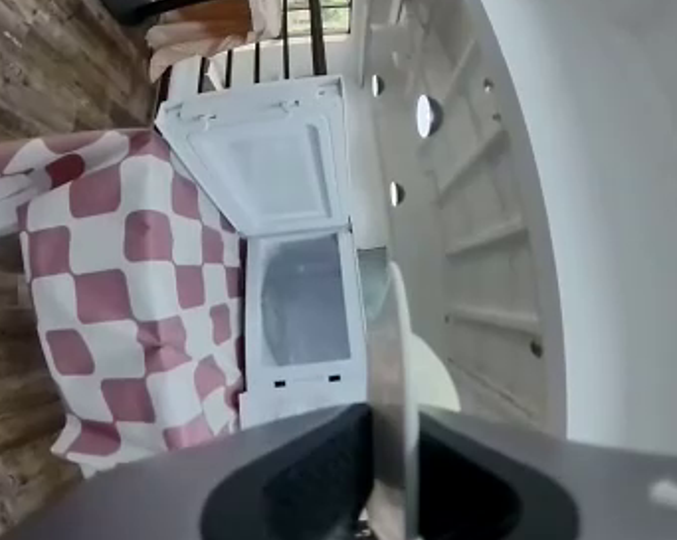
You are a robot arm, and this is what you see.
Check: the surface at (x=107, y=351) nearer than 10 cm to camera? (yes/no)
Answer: No
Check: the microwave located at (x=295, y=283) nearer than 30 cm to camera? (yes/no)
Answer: No
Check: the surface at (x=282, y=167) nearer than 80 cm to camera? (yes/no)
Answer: Yes
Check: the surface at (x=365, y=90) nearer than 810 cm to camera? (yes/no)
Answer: Yes
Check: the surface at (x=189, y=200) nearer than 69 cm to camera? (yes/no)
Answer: Yes
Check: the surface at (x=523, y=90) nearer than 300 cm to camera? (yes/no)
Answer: Yes
